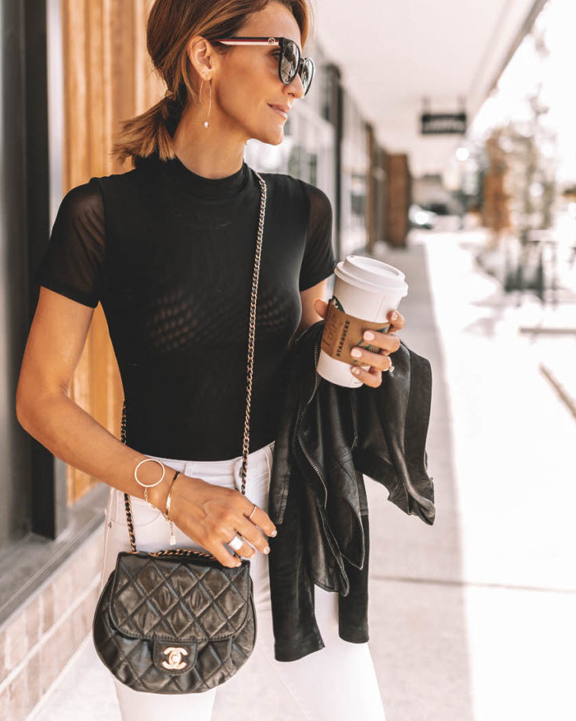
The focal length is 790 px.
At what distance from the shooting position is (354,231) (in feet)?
53.8

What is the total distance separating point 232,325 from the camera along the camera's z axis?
4.53 feet

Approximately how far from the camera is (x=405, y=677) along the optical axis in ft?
9.41

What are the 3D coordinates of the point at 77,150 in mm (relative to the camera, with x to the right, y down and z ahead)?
(-811, -808, 3017)

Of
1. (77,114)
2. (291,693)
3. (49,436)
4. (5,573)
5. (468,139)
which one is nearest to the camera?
(49,436)

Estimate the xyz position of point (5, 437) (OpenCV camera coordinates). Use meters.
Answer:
(-0.93, 0.25, 2.58)

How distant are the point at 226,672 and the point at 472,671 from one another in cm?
186

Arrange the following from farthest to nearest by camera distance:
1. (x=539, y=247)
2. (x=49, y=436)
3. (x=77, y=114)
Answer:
1. (x=539, y=247)
2. (x=77, y=114)
3. (x=49, y=436)

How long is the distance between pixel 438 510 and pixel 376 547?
0.60 m

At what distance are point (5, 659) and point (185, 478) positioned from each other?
4.48 ft

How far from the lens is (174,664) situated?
4.22ft

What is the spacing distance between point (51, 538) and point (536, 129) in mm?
12237

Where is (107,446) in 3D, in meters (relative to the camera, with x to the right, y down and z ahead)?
(-0.28, 0.13, 1.24)

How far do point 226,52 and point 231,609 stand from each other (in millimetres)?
938

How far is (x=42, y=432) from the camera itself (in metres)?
1.27

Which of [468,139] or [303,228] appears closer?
[303,228]

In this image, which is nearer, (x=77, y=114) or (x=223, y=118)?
(x=223, y=118)

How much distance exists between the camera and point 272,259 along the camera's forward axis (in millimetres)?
1430

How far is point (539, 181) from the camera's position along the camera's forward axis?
13295mm

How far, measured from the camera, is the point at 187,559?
131 centimetres

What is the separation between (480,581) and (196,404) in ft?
8.49

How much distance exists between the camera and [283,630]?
4.70 ft
